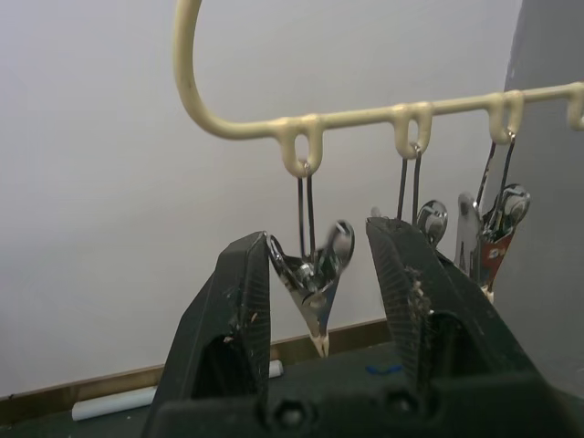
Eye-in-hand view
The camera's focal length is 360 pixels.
(1) Please report the distance between the lens and point x=222, y=303. Give it in mm.
Solution: 72
(2) Is the camera more than 100 mm away from point x=203, y=354?
Solution: no
(3) what is distance of point x=494, y=109 to the camera
Give it in mm.
Solution: 199
(4) From the camera, how far is point x=176, y=345? Give it in mm.
Solution: 67
(5) the depth at point x=481, y=296? Give it in mm.
Solution: 68
(6) How far from the camera would you say point x=316, y=127 is? Give it in mm.
Solution: 163
(7) does the camera sit more than 380 mm from point x=401, y=136
Solution: no
